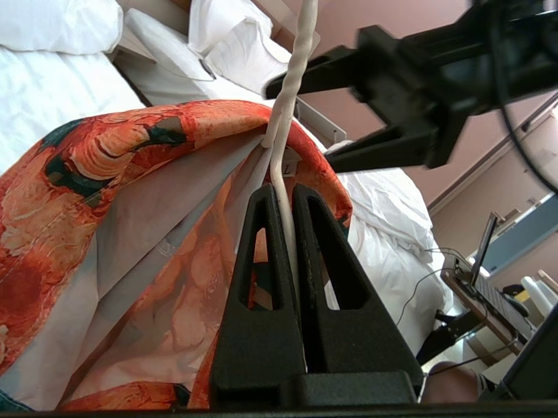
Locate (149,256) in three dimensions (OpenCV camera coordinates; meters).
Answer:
(-0.053, 0.019, 0.150)

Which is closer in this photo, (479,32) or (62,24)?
(479,32)

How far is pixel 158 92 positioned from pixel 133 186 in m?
1.66

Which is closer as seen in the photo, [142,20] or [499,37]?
[499,37]

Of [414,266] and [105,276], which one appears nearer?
[105,276]

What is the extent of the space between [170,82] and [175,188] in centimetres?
162.8

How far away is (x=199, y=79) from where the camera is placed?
158.3 cm

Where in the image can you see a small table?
(489, 290)

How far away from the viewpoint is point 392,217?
1.50 meters

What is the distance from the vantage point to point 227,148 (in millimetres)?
135

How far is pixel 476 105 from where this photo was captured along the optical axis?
0.760 feet

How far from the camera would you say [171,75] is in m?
1.60

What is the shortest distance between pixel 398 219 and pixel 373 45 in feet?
4.35

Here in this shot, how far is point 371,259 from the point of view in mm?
1342

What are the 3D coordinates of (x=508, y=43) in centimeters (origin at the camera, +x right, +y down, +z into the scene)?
(13.7, -9.9, 23.6)

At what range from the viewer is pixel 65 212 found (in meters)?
0.12

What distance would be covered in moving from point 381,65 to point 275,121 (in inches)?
6.54

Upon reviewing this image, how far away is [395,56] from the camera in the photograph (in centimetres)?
24.9
